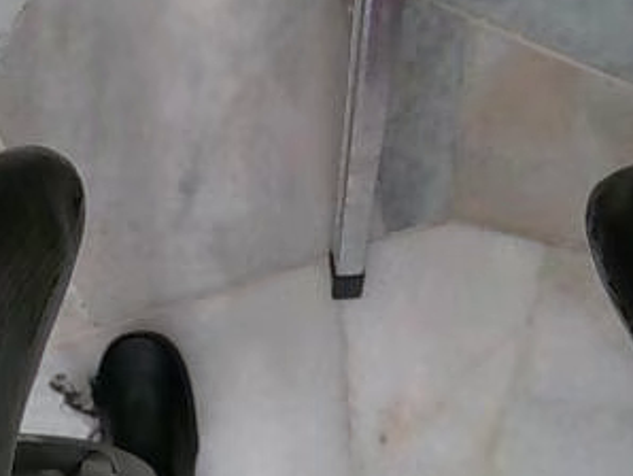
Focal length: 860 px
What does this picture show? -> It shows a pale marble-like floor with a metal leg standing on it, a black shoe at the lower left, and dark rounded gripper fingers at both edges.
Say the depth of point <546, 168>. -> 0.654 meters.
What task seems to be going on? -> Unclear; perhaps moving a gripper near the floor.
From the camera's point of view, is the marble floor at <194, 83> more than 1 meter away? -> No.
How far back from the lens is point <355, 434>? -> 0.646 meters.
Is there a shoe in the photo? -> Yes, there is a black shoe.
